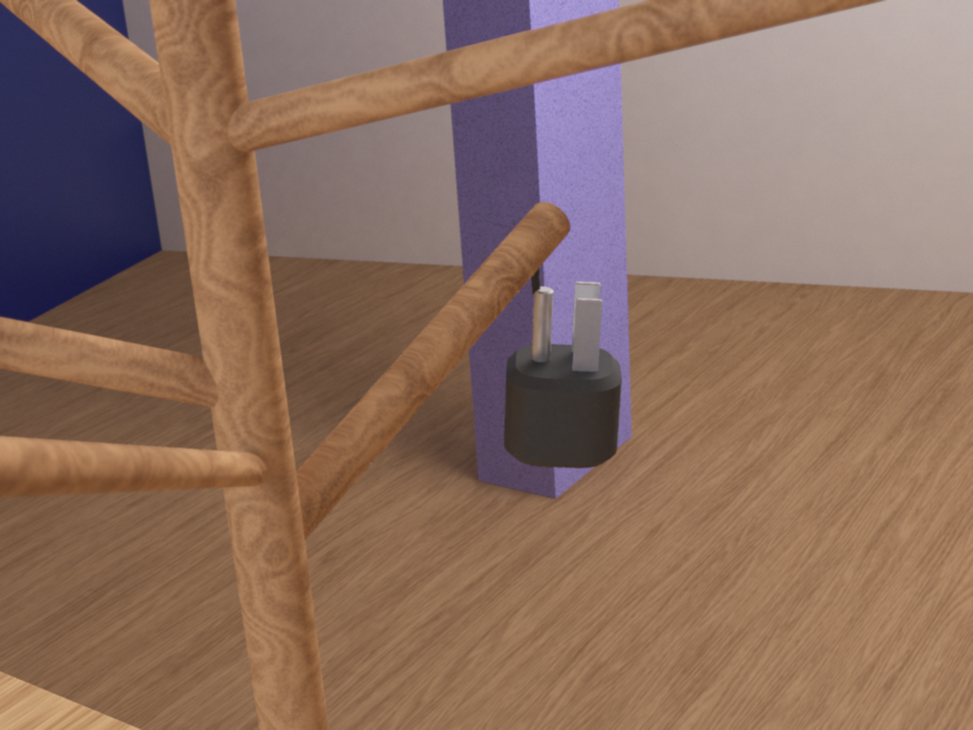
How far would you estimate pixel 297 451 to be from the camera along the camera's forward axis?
2815 mm

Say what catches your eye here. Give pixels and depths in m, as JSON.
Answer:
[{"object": "plug", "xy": [563, 390], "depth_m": 0.338}]

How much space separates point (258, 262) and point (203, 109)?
30 millimetres

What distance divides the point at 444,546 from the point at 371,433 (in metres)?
2.136

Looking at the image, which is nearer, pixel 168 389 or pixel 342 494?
pixel 168 389

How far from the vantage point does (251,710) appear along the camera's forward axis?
78.69 inches

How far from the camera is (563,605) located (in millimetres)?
2206

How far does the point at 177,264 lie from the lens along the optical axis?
161.31 inches

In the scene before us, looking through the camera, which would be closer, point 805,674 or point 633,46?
point 633,46

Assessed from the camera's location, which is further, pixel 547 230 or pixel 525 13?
pixel 525 13

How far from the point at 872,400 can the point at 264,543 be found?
2.721 meters

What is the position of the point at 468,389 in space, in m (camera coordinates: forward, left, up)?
(3.057, 0.040, -0.054)

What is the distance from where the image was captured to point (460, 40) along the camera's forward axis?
2.312 m

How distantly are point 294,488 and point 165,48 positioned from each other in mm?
89

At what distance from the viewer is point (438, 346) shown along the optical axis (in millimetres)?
310

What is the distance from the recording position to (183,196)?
0.251 m

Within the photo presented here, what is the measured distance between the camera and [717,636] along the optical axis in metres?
2.096

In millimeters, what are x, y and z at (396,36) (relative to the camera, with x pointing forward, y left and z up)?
(3714, 241, 876)
